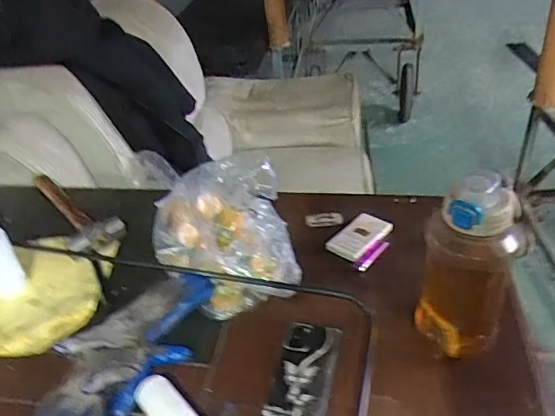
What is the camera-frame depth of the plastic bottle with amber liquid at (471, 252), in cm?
58.3
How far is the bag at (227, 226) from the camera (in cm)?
79.6
